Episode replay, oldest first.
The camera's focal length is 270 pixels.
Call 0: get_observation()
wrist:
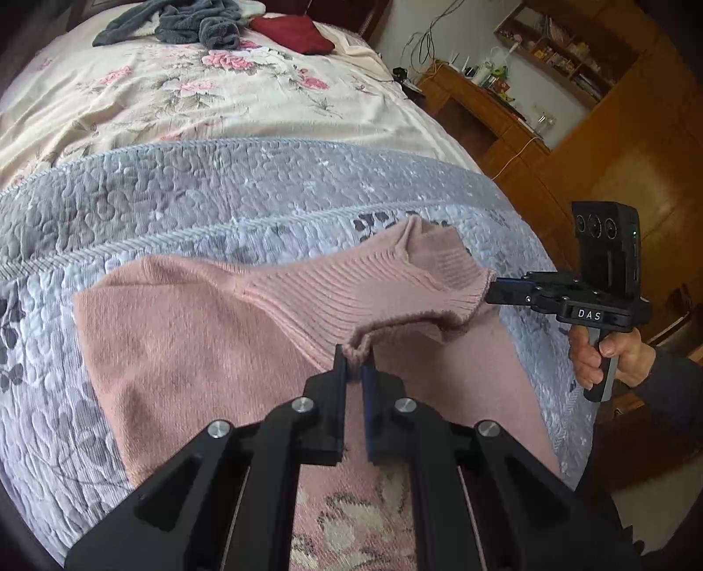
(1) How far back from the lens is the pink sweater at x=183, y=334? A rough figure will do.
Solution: ~7 in
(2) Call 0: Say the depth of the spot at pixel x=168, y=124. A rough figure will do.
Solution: ~10 in
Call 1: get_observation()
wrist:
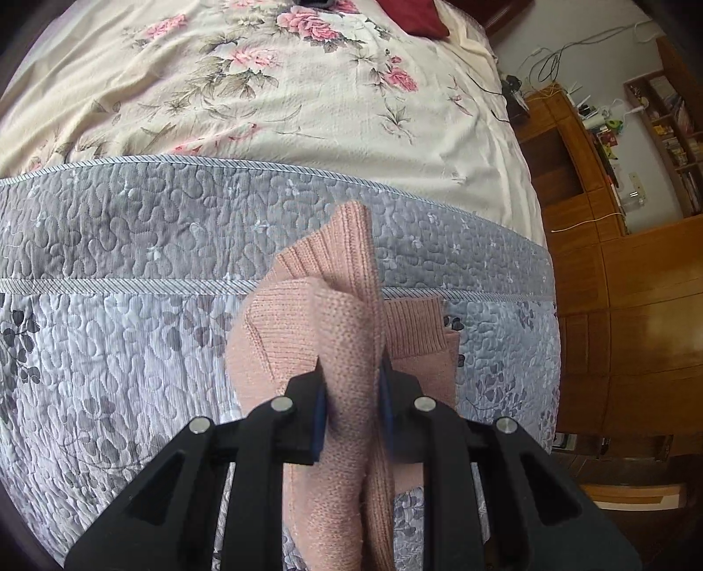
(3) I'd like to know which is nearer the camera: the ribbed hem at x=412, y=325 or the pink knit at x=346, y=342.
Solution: The pink knit
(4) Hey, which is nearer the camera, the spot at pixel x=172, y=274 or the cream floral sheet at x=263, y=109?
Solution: The spot at pixel x=172, y=274
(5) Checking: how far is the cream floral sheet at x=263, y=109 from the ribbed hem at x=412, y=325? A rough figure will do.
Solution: ~15 in
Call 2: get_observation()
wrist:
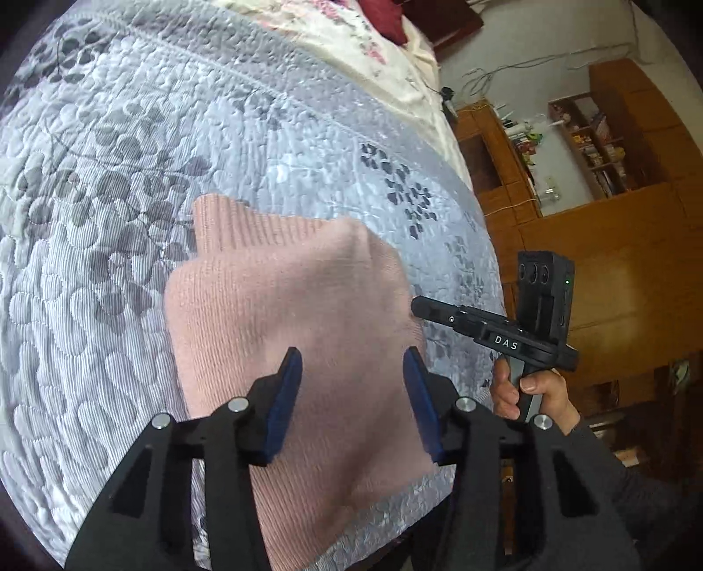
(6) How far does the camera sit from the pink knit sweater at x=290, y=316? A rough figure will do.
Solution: ~5 in
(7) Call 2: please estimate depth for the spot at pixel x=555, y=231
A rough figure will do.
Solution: ~53 in
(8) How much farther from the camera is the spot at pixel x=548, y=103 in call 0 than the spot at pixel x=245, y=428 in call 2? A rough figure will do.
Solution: 52 in
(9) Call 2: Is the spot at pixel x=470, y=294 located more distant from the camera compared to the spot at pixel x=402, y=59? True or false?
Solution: False
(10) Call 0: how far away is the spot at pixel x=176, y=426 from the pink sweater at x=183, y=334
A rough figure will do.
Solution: ~3 in
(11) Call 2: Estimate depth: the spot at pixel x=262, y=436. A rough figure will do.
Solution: ~3 in
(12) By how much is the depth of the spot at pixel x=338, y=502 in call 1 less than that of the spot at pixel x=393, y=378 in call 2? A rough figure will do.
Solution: 4 in
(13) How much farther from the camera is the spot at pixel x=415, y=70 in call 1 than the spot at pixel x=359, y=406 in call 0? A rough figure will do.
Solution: 12 in
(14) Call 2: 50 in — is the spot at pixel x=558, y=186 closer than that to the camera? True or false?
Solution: False
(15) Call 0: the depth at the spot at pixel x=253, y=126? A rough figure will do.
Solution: ~14 in
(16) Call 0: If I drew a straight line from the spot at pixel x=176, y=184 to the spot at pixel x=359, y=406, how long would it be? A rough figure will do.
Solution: ~13 in
